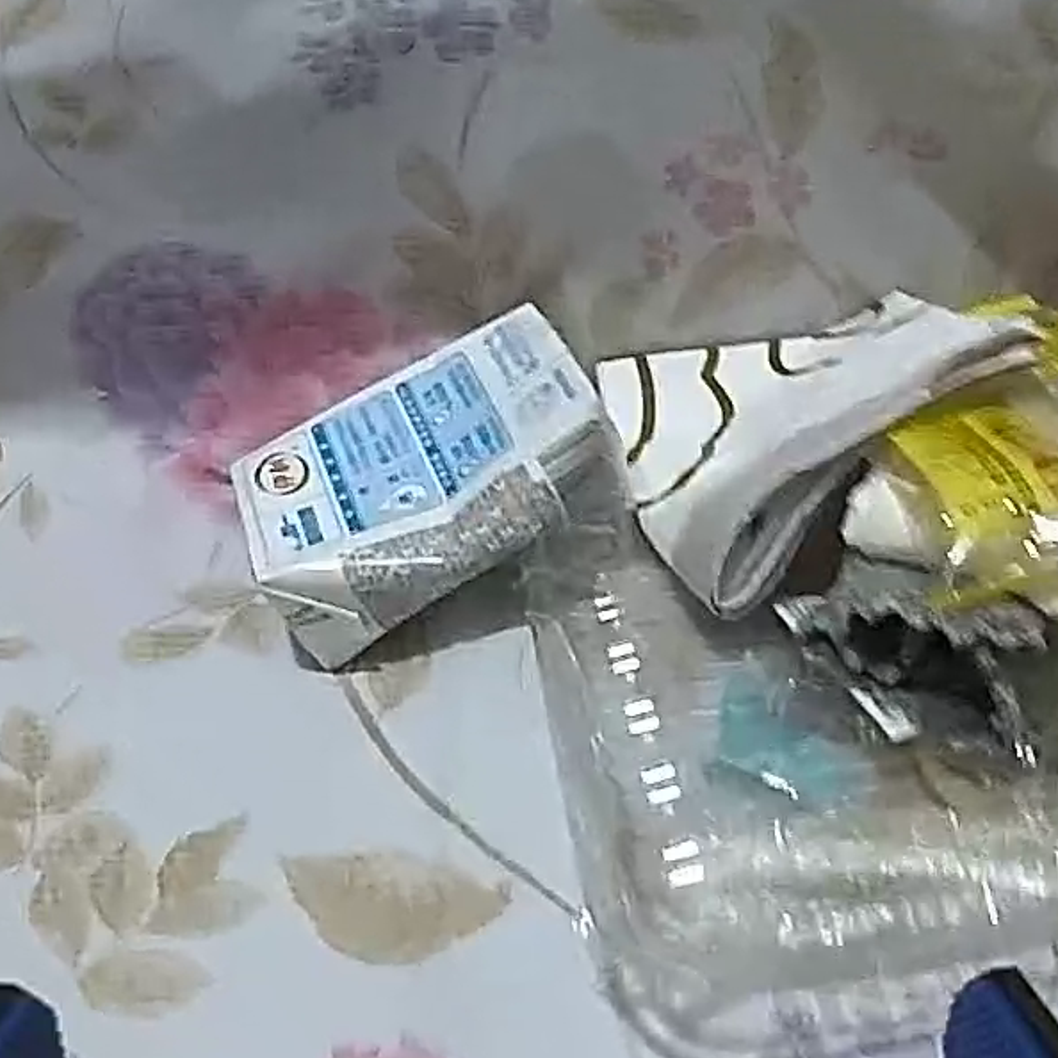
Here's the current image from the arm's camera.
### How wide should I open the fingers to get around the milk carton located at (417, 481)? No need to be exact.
Around 0.11 metres across.

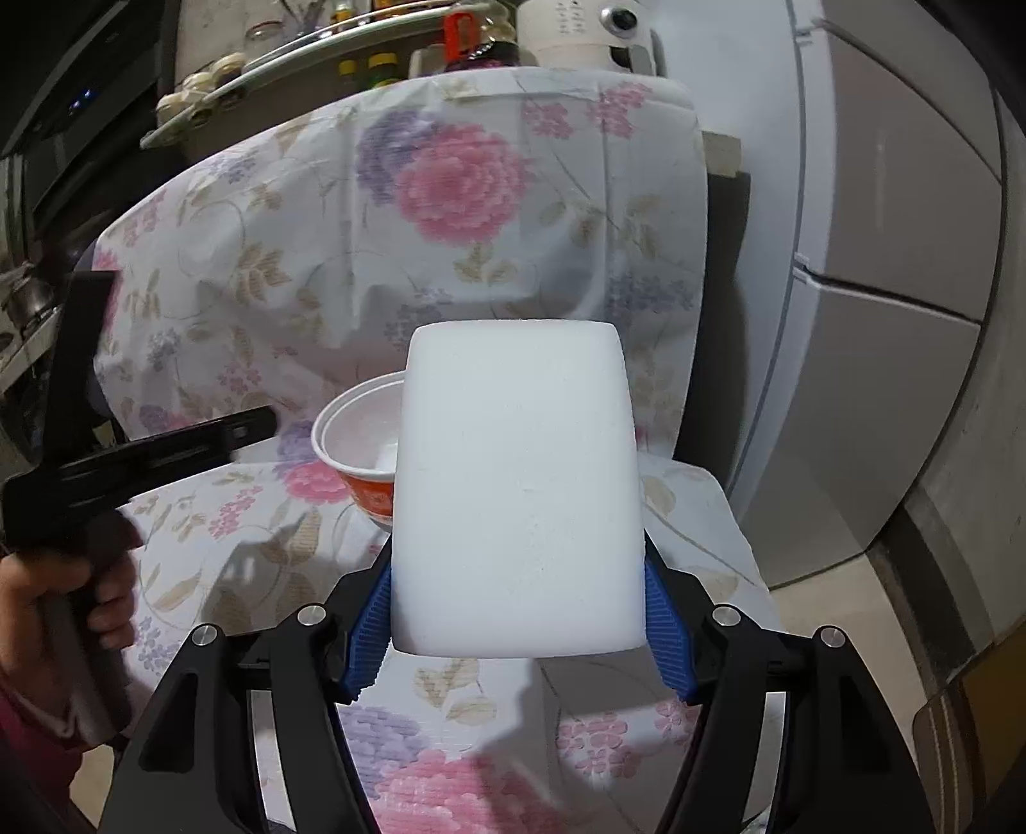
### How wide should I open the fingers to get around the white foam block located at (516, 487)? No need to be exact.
Around 0.07 metres across.

